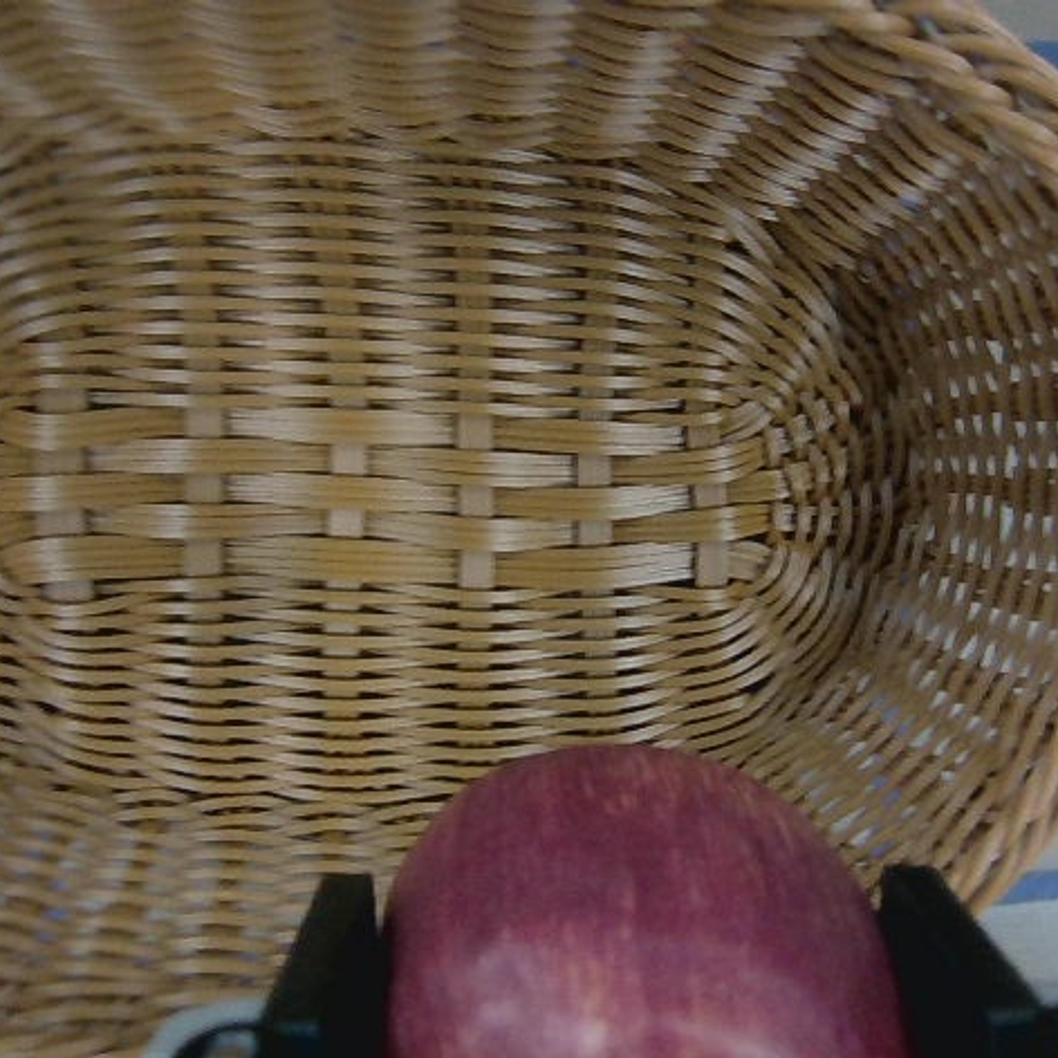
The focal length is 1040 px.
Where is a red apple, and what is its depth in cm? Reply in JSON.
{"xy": [610, 908], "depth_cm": 12.8}
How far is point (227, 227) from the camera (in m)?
0.246
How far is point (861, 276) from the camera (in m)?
0.271
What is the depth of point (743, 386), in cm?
27.4
